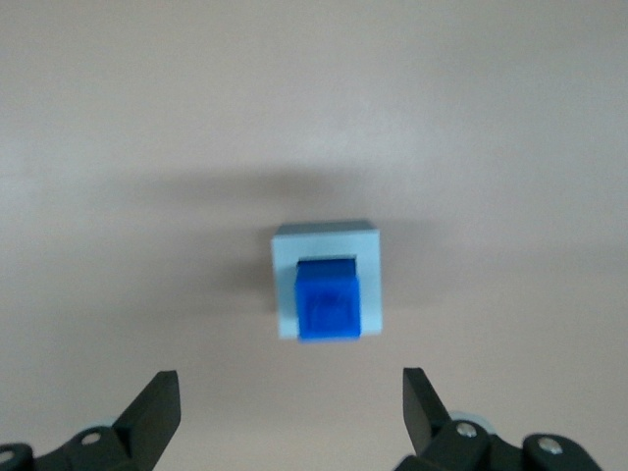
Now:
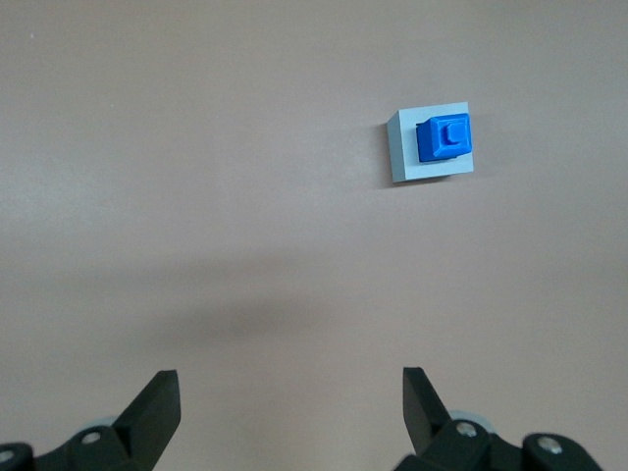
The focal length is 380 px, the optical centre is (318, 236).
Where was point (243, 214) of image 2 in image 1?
[91, 328]
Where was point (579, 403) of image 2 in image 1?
out of view
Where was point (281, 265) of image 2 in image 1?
hidden
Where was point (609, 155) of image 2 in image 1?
[597, 276]
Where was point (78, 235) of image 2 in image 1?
out of view
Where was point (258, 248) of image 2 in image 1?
[111, 372]
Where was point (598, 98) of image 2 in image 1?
[589, 197]
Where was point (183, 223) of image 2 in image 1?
[12, 335]
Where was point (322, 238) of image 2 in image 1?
[195, 365]
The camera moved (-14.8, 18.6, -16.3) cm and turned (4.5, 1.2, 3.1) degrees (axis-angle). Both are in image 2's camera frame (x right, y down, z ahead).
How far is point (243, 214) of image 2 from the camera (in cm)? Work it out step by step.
In image 1: (91, 328)
Lens distortion: small
With the camera's turn undone = (91, 328) rotated by (-4.5, -1.2, -3.1) degrees = (81, 375)
Parallax in x = 81 - 243 = -162 px
Pixels from centre = 81 - 318 = -237 px
Depth = (focal length * move right - pixels from centre * move ahead) / parallax = (380 * (-14.8) - (-237) * (-16.3)) / (-162) = (-5624 - 3863.1) / (-162) = -9487.1 / (-162) = 58.6 cm
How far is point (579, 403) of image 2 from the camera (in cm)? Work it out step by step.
In image 1: out of view, so can't triangulate
Estimated depth ~ 61.6 cm
